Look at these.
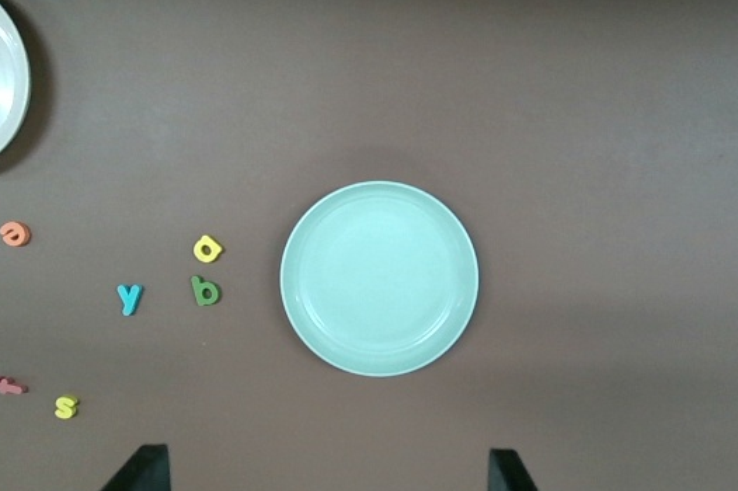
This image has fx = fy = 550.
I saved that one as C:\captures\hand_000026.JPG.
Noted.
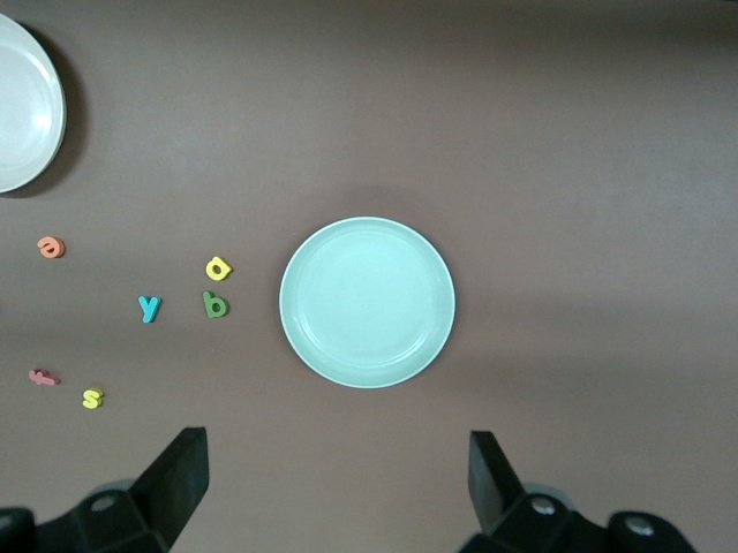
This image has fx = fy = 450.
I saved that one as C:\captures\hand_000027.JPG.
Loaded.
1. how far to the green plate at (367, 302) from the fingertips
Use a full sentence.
The distance from the fingertips to the green plate at (367, 302) is 363 mm.
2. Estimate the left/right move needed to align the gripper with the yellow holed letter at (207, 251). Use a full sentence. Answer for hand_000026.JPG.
Lining my fingers up with the yellow holed letter at (207, 251) takes a sideways move of 156 mm to the left.
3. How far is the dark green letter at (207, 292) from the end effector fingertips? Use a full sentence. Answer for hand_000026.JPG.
The gap between the jaw tips and the dark green letter at (207, 292) is about 446 mm.
